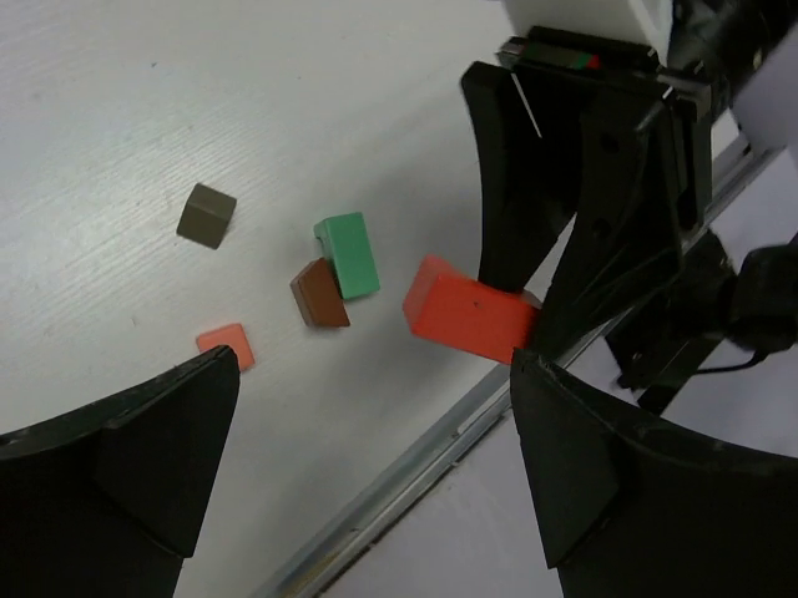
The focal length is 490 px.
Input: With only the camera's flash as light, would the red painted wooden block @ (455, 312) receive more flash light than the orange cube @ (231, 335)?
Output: Yes
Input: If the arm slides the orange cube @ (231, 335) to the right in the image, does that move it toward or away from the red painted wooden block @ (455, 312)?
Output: Toward
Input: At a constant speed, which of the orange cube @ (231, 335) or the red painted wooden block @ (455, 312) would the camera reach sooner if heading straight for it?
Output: The red painted wooden block
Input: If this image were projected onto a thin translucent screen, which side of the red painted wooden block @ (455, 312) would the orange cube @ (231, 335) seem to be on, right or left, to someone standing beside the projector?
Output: Left
